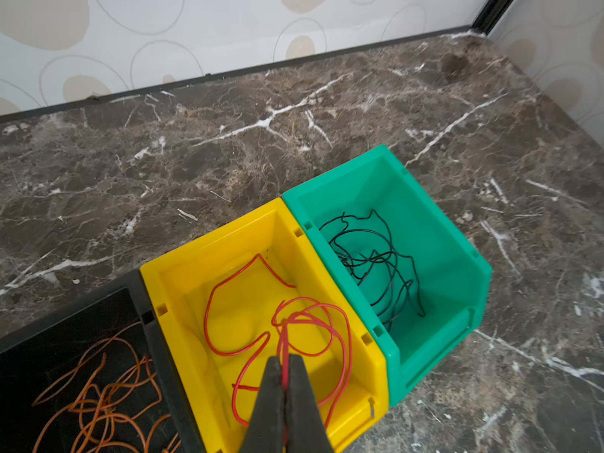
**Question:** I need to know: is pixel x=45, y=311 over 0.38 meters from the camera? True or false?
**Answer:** false

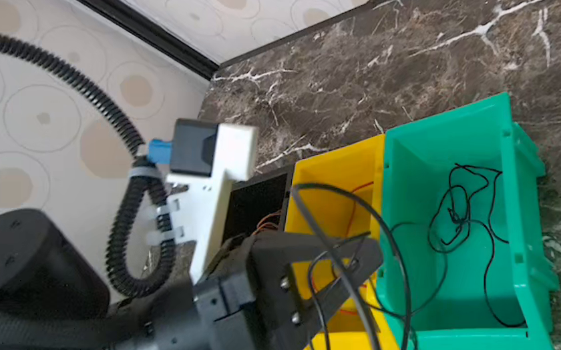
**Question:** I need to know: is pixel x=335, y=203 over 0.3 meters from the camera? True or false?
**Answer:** true

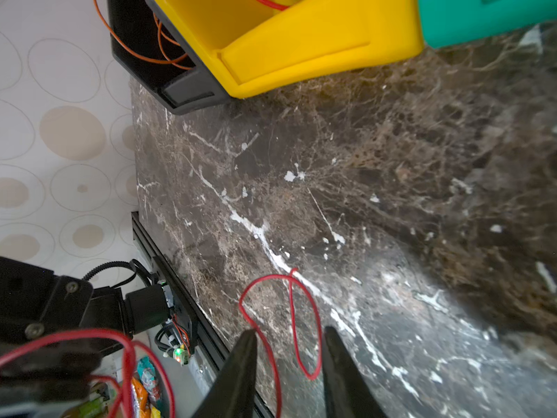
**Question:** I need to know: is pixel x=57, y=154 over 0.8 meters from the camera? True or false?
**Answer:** false

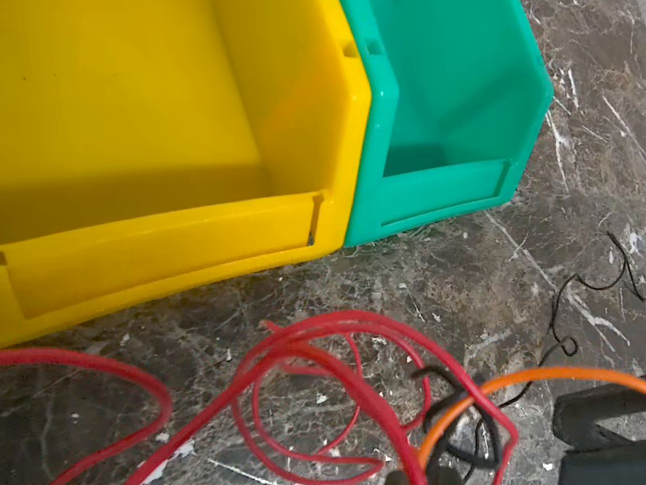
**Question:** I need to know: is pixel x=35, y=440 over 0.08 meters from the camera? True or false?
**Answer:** true

